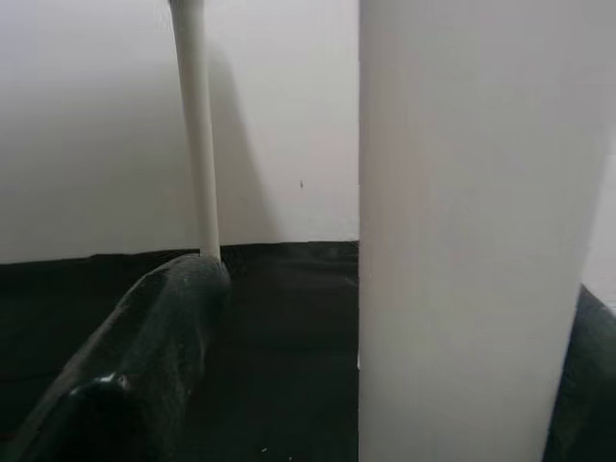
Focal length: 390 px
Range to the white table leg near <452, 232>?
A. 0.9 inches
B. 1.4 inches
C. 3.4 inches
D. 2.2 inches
D
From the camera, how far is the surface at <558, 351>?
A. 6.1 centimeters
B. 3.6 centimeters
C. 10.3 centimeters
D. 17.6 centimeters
A
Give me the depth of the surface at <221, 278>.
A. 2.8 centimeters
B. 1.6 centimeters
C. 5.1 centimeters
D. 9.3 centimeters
D
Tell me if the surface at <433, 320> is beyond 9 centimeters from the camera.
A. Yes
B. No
B
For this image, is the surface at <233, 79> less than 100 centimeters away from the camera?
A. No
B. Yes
B
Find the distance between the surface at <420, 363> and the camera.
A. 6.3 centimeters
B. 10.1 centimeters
A
